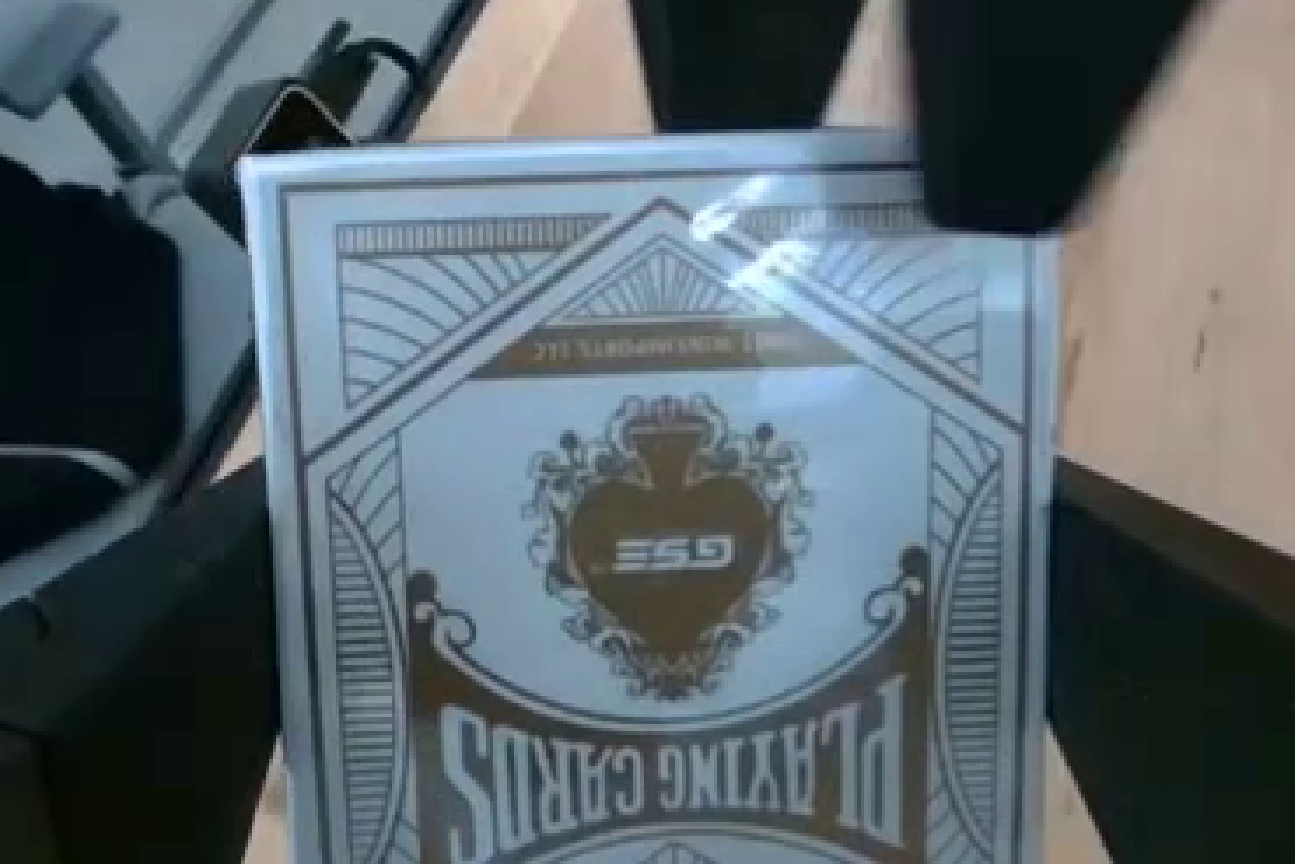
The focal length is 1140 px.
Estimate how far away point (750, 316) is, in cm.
9.1
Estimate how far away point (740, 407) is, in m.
0.091
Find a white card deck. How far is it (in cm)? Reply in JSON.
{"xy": [659, 386], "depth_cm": 9.1}
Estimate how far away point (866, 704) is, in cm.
9.5
